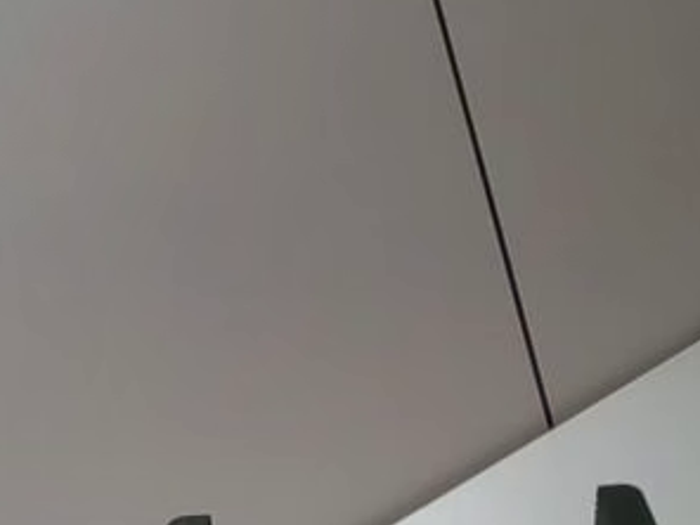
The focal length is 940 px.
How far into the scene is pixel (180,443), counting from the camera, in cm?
It's 50.4 cm away.
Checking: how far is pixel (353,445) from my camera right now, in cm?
About 55.2 cm from the camera.
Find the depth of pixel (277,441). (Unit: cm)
Close to 52.9 cm.
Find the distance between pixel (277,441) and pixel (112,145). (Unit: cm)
roughly 18.8 cm
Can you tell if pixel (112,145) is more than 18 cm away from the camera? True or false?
true
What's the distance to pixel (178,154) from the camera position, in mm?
Around 474 mm.
